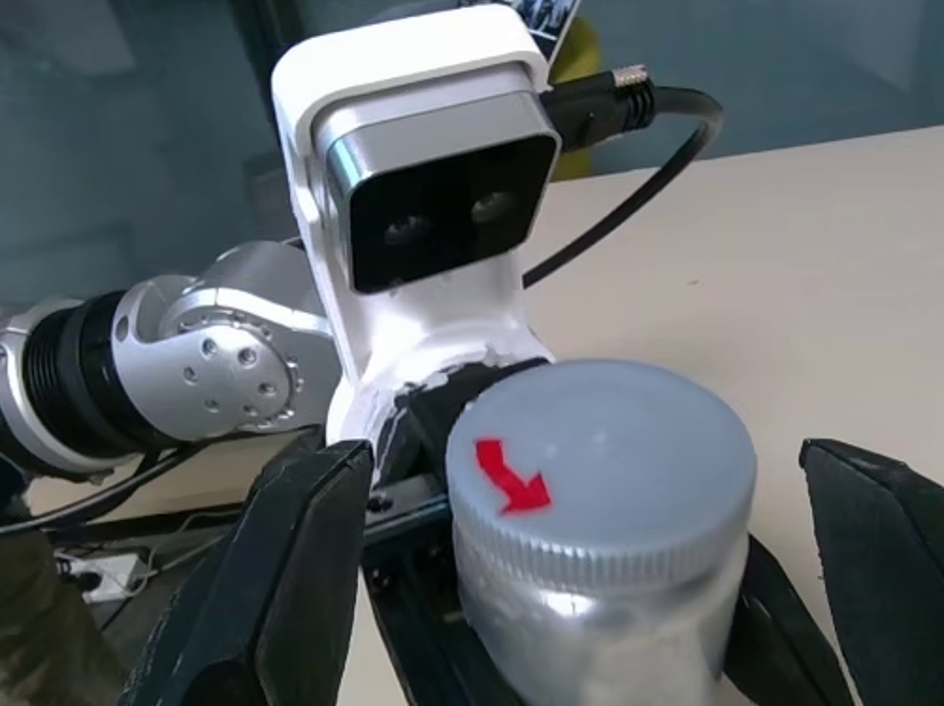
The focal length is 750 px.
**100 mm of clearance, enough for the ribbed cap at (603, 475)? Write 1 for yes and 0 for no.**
1

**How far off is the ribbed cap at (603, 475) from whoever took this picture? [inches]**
About 4.6 in

